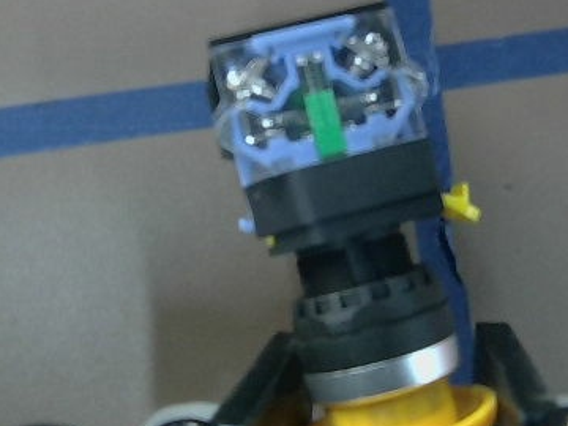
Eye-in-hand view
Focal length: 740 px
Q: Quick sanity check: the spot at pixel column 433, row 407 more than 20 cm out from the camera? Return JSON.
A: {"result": false}
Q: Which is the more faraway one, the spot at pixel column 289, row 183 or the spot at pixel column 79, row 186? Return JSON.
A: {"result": "spot at pixel column 79, row 186"}
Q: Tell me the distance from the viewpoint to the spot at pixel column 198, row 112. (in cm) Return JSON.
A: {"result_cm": 15.3}
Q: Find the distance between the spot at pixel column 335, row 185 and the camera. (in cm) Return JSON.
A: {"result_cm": 12.2}
